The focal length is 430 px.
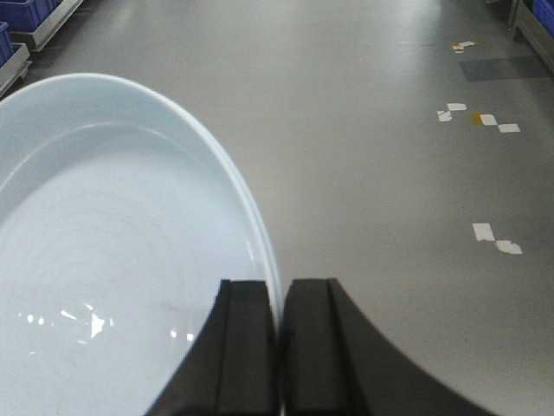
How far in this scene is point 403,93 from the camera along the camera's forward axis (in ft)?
7.905

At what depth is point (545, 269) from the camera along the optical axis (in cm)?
104.6

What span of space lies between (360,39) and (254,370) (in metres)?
3.121

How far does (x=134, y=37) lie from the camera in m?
3.322

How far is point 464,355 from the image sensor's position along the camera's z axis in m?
0.965

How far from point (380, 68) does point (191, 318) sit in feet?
8.977

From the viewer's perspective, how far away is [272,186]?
79.92 inches

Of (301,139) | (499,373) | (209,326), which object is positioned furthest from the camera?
(301,139)

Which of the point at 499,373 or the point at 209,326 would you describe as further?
the point at 499,373

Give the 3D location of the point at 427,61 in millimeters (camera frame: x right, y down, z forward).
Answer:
(763, -675, 2184)

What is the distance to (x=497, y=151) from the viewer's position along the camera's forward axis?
1.226 meters

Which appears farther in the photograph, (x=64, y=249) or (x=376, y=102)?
(x=376, y=102)

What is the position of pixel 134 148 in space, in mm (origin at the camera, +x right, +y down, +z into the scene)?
(-51, -16, 155)

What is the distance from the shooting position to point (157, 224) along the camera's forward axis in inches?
6.03

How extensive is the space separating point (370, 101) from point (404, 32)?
32.10 inches

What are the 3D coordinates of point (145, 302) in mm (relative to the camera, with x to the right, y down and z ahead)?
(-46, 39, 152)

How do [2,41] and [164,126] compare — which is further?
[2,41]

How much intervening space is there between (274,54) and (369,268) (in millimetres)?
2233

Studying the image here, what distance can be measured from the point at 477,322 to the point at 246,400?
1051mm

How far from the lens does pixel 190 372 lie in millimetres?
77

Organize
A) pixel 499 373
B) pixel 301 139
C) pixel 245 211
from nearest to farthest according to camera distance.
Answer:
pixel 245 211 → pixel 499 373 → pixel 301 139

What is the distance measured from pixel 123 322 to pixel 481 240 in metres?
1.052

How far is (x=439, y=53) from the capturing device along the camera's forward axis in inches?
77.33
